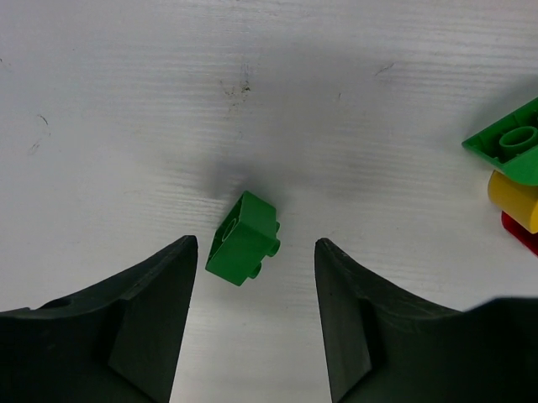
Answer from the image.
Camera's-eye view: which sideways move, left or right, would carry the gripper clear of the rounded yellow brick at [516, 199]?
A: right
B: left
B
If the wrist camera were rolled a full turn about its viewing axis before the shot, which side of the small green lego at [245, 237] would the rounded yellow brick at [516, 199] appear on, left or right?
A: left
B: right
B
